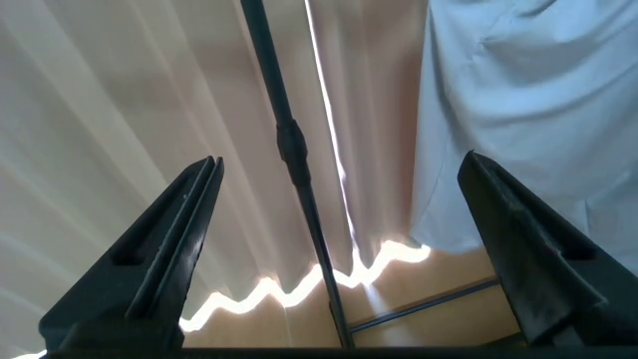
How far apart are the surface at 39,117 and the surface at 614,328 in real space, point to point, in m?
Estimated: 0.775 m.
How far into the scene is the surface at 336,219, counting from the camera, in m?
I'd estimate 0.909 m.
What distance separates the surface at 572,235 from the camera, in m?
Approximately 0.111 m.
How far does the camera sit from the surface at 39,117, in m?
That's 0.582 m.
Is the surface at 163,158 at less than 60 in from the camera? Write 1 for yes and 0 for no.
1
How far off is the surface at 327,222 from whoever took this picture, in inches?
That's 36.3 in.
